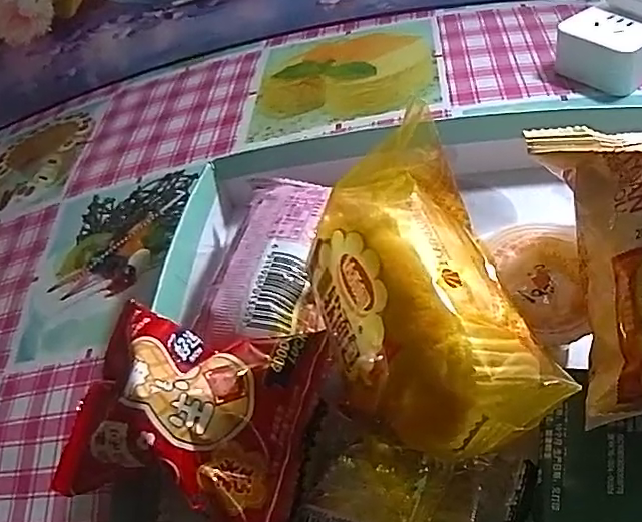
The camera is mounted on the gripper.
The dark green packet near (607, 513) and the yellow bread packet near (427, 313) sit about 8 cm from each other.
In the real scene, the point at (71, 2) and the red packet near (196, 423) are separated by 41 cm, point to point.
The camera's distance to the yellow bread packet near (427, 313) comes out to 15 cm.
